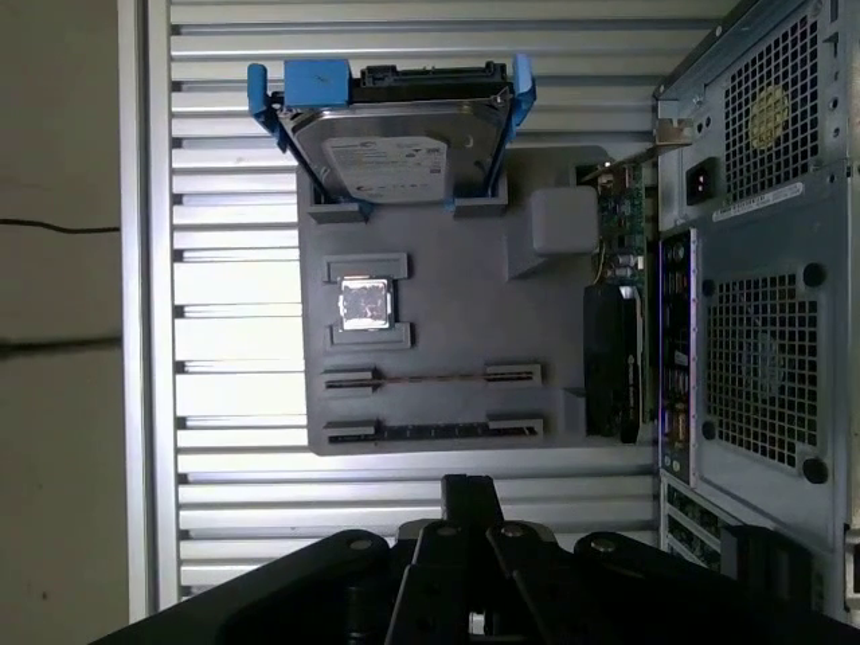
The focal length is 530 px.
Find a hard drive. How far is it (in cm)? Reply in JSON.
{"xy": [389, 141], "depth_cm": 24.9}
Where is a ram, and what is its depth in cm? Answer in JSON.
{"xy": [432, 376], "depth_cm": 36.2}
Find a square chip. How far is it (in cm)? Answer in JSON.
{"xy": [364, 301], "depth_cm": 35.2}
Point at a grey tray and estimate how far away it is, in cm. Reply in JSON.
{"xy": [445, 289], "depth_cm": 36.3}
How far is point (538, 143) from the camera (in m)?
0.37
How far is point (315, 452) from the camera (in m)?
0.36
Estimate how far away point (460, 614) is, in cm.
7.9
